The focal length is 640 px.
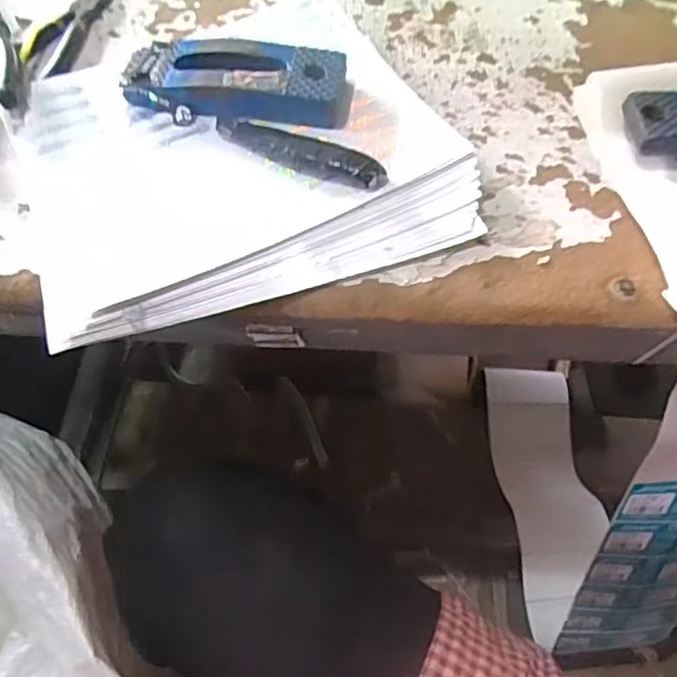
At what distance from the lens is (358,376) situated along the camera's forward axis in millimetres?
1021

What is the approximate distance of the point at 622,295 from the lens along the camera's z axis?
1.124ft

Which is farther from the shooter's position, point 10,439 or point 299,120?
point 10,439

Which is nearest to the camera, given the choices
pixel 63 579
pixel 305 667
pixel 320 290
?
pixel 320 290

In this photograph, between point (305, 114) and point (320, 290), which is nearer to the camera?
point (320, 290)

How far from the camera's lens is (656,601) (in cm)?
57.5

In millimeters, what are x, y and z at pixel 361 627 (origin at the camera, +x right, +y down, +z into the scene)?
(30, 370, 820)

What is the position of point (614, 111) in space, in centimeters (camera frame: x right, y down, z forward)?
(17.2, -14.1, 39.9)

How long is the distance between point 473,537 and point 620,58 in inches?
20.38

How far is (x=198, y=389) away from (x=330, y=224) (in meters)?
0.676

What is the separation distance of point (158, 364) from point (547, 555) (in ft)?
2.176

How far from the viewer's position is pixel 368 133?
39.0 cm

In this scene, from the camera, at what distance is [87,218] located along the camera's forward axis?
376 millimetres

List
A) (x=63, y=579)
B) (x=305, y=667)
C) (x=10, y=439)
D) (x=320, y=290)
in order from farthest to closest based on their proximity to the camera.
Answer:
(x=305, y=667) → (x=10, y=439) → (x=63, y=579) → (x=320, y=290)

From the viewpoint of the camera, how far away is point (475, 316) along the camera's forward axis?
0.345 m

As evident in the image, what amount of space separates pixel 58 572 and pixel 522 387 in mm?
677

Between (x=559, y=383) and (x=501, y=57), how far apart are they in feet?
1.846

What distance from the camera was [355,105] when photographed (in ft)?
1.338

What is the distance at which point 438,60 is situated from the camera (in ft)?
1.486

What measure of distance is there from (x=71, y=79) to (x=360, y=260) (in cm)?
24.5

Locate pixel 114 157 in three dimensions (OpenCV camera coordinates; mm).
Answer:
(-139, -112, 396)

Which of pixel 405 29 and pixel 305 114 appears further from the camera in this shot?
pixel 405 29

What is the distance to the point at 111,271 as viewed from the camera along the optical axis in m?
0.355
